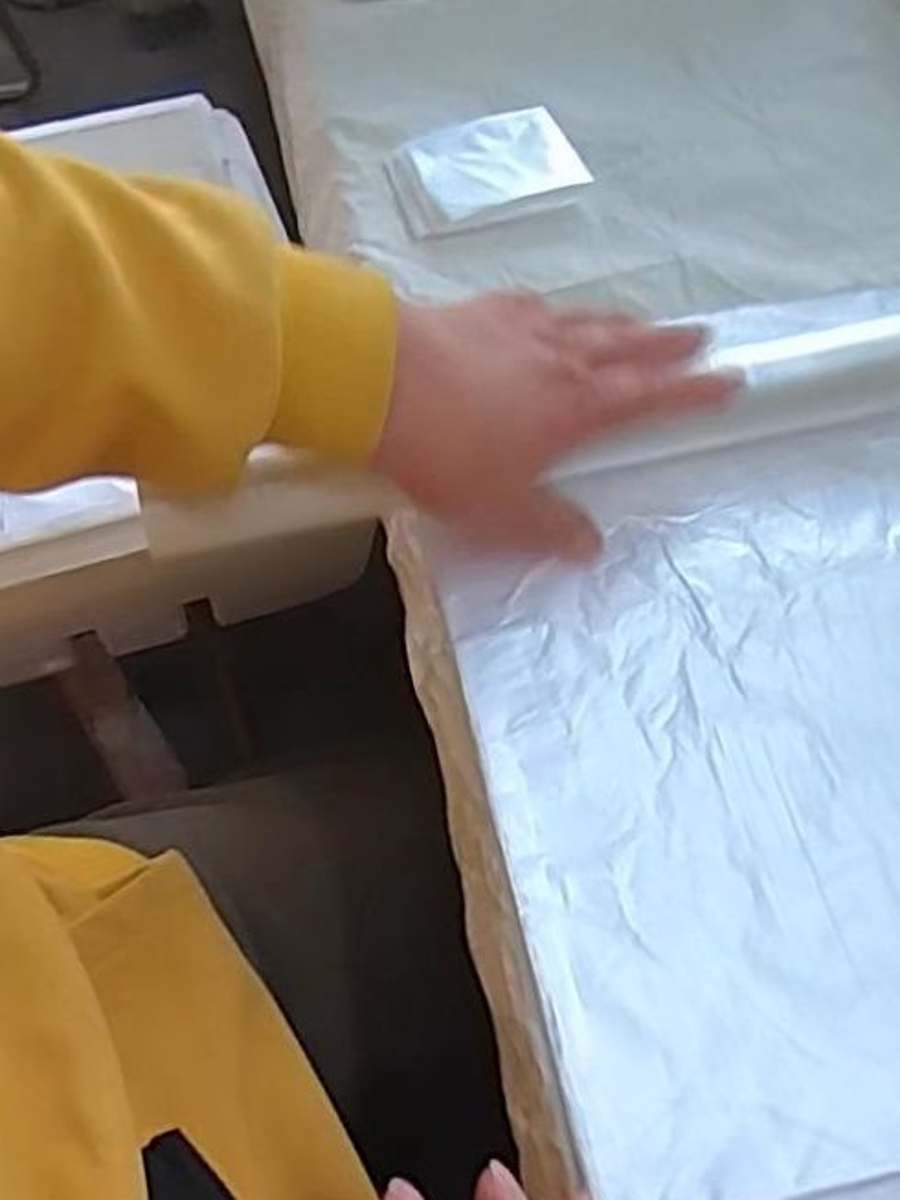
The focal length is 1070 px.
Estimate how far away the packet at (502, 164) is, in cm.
56.2
